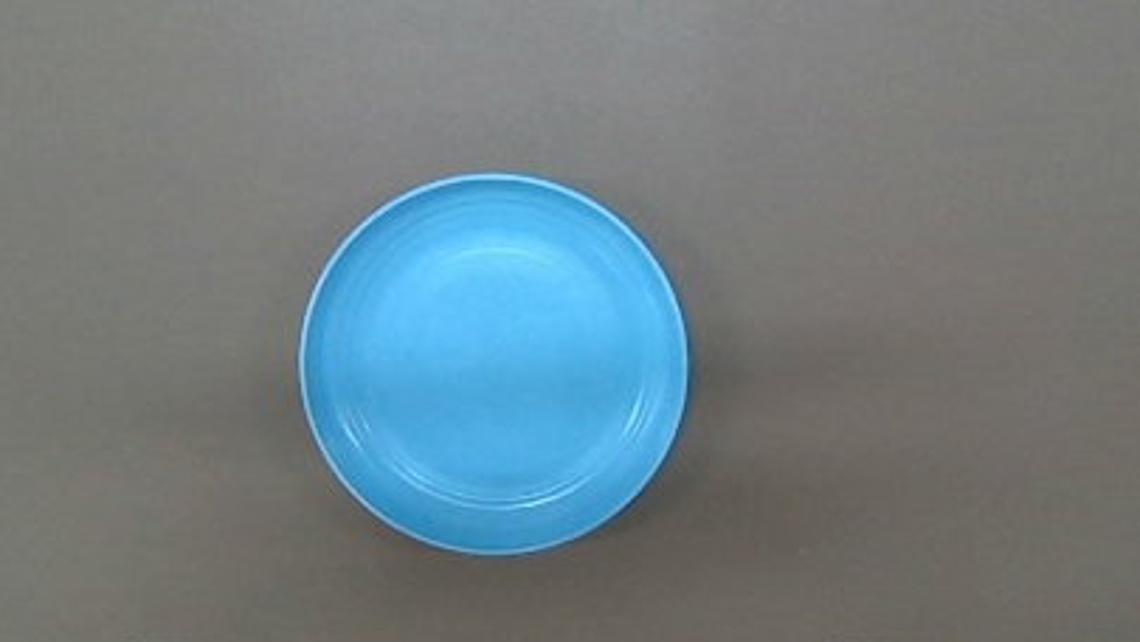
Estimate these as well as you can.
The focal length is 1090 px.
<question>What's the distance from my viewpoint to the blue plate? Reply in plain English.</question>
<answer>I'd estimate 22.7 in.</answer>
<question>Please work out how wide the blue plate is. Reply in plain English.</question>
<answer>I'd put it at 7.9 in.</answer>
